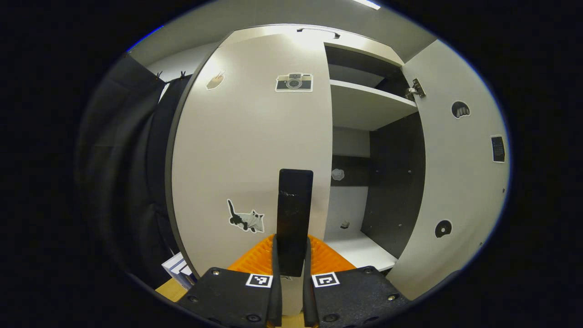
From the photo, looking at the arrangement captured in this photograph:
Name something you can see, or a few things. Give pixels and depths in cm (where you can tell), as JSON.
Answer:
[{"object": "metal hinge", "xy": [415, 89]}, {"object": "dark side wall", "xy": [396, 182], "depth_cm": 33.1}, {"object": "white bottom board", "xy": [360, 250]}, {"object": "white shelf", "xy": [369, 102], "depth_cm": 25.4}, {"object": "cat sticker", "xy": [246, 217], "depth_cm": 17.2}]

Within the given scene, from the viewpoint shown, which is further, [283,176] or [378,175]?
[378,175]

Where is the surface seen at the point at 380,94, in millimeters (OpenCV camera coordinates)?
(173, -158, 208)

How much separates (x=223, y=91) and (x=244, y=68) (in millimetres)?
61

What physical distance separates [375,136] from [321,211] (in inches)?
16.96

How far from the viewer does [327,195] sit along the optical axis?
16.4 centimetres

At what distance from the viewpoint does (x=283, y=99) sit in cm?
17.4

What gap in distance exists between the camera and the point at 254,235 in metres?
0.170

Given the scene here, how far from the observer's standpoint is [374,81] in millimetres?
346

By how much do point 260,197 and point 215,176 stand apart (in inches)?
2.74

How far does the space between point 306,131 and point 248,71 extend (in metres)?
0.154

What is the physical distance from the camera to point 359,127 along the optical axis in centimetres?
45.2

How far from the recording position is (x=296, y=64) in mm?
177

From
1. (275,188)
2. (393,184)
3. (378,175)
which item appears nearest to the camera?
(275,188)

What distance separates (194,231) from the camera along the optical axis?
177 millimetres

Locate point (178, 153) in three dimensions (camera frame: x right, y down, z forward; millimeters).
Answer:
(-179, -23, 183)

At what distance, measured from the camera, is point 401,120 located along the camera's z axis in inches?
11.51

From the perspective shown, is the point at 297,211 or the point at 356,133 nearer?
the point at 297,211
